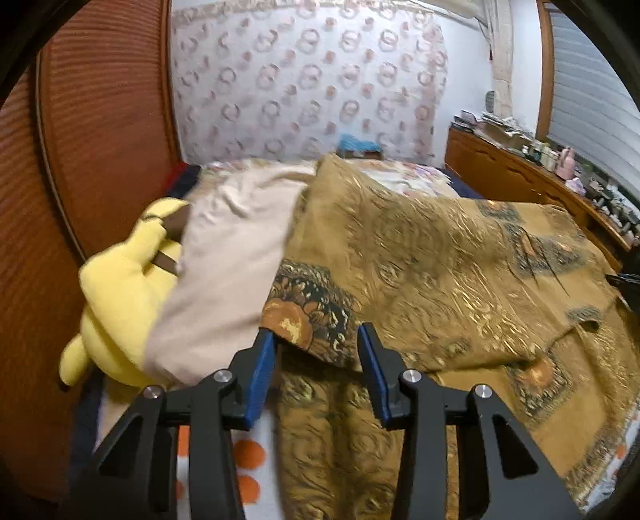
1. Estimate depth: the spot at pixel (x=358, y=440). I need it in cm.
11.6 cm
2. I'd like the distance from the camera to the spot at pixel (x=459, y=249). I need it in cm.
20.9 cm
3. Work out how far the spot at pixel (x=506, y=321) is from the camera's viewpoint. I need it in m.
0.168 m
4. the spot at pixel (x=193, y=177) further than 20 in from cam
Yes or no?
yes
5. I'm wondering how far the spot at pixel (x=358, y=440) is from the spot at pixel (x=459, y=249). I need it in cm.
18.7 cm
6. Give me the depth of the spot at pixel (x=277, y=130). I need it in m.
1.763 m
